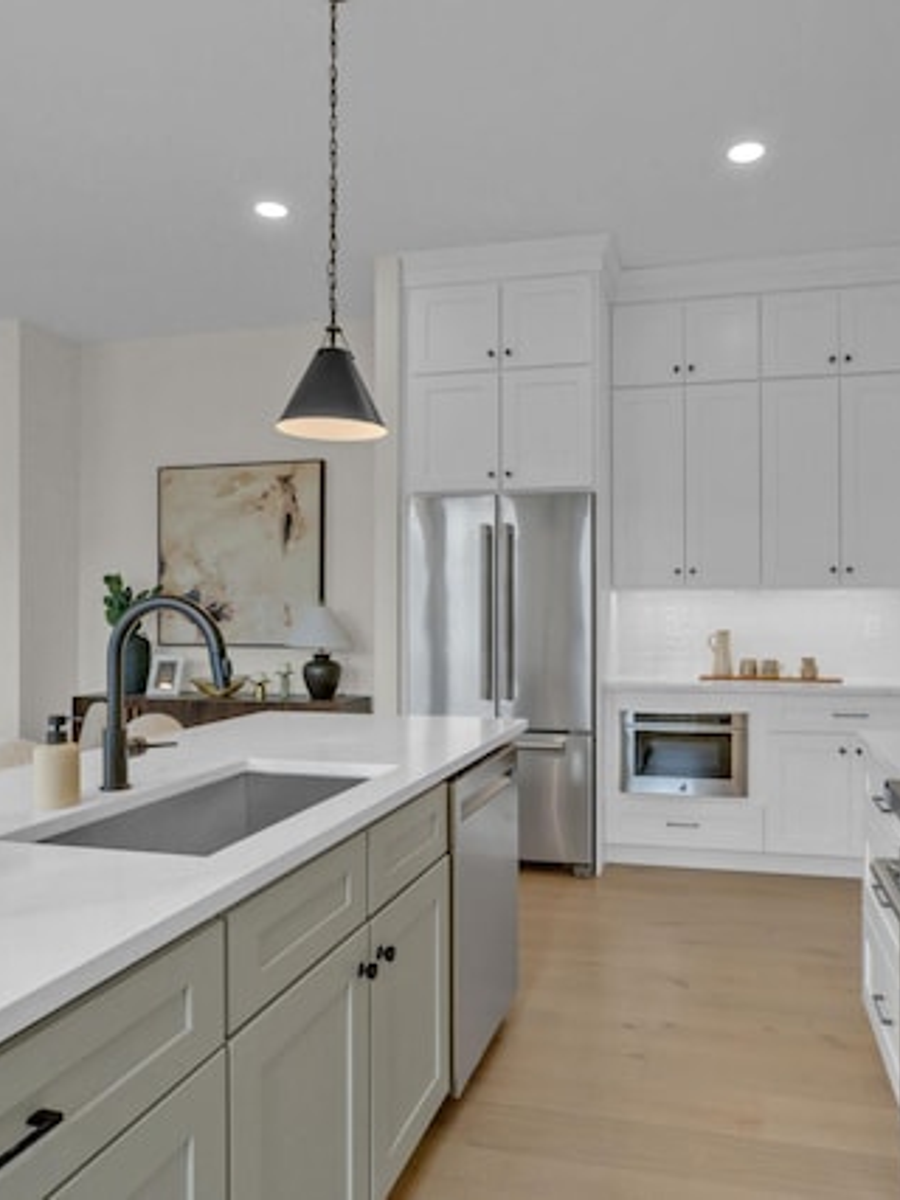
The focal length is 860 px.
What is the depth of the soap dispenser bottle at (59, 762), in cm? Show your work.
Endpoints: (57, 714), (56, 810)
Actual size: about 16.9 cm
Size in pixels = sqrt((57 - 56)^2 + (810 - 714)^2) = 96 px
Depth = focal length * actual size / size in pixels = 860 * 16.9 / 96 = 151.4 cm
